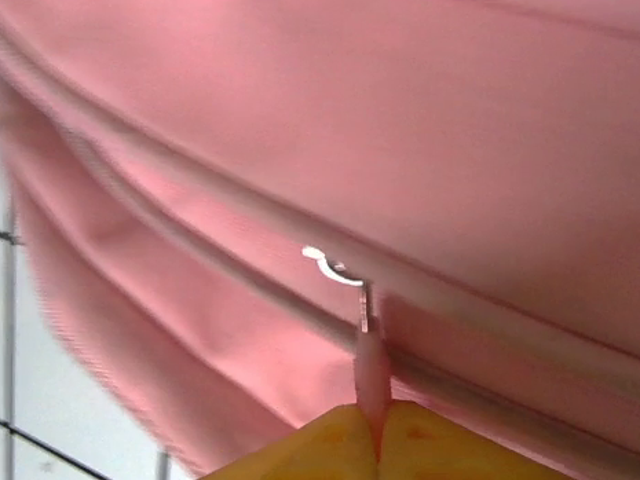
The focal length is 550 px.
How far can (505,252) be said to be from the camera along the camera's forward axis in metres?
0.092

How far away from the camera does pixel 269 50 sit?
0.109 metres

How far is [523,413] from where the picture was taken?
0.312 ft

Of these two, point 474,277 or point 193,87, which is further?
point 193,87

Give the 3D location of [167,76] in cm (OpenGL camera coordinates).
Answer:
(-3.2, 3.5, -11.8)

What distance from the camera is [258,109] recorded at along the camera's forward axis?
0.359 ft

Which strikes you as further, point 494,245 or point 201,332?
point 201,332

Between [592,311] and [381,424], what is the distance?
0.134 feet

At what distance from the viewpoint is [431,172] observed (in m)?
0.094

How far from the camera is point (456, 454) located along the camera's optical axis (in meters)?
0.072

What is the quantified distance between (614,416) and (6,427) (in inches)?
11.82

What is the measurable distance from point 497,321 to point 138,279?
9.3 centimetres

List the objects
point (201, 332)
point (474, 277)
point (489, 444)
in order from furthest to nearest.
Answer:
point (201, 332) > point (474, 277) > point (489, 444)

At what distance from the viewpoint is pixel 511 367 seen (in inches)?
3.79

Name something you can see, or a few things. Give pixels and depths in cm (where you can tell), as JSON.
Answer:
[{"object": "student bag", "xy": [504, 81]}, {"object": "track", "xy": [587, 387], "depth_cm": 9.0}]

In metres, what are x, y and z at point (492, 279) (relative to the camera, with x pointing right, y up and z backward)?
(0.030, -0.007, -0.093)

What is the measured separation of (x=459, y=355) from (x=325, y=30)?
0.221 ft

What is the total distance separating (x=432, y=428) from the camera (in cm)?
7.9
